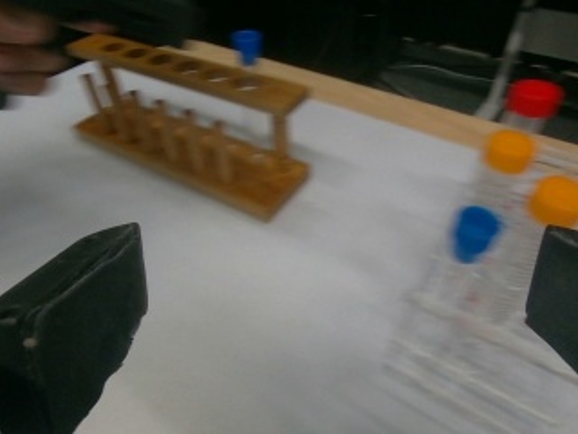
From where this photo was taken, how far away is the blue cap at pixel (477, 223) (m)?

about 0.145 metres

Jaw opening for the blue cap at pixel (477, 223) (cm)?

about 1.4 centimetres

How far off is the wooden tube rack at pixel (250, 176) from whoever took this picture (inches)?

about 12.9 inches

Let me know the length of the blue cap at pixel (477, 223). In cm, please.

about 2.1 centimetres

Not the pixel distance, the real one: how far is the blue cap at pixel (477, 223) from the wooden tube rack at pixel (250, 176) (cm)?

about 21.5 centimetres

